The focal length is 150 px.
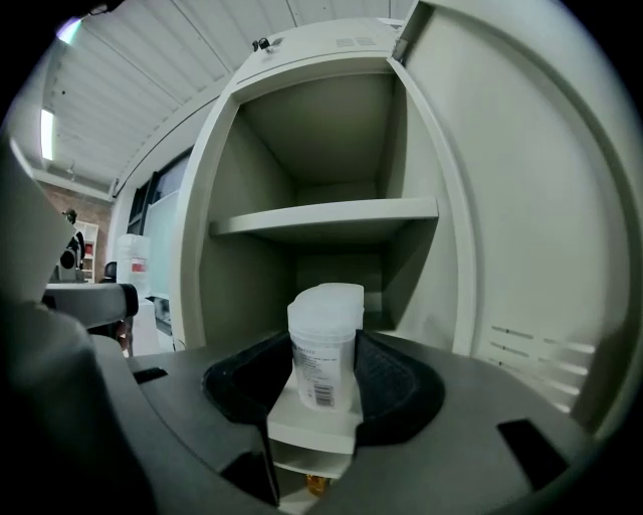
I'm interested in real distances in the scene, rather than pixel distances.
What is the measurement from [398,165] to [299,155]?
26.0cm

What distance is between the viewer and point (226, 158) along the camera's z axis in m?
0.20

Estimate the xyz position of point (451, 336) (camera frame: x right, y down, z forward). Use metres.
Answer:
(0.120, 0.076, 0.107)

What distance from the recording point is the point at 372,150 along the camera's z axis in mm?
344

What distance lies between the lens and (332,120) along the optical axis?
24.7cm

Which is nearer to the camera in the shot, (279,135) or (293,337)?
(293,337)

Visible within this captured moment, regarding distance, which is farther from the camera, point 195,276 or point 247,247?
point 247,247

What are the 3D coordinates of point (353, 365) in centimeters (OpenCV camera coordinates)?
(2.0, 7.5, 8.9)

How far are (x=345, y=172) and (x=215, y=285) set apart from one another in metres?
0.47

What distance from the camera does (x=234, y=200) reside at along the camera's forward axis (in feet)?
0.78

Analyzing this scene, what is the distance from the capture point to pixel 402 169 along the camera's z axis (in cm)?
22.6

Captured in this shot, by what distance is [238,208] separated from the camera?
24.7 centimetres

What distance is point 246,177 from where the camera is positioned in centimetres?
26.2

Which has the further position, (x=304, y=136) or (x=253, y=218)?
(x=304, y=136)

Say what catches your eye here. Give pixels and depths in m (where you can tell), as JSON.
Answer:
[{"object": "open locker", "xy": [322, 216], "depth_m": 0.160}, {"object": "clear lidded jar", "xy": [324, 333]}]

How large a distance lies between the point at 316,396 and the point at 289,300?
1.278 feet

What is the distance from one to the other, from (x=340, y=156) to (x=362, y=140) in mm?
80

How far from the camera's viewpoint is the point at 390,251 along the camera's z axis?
1.165ft
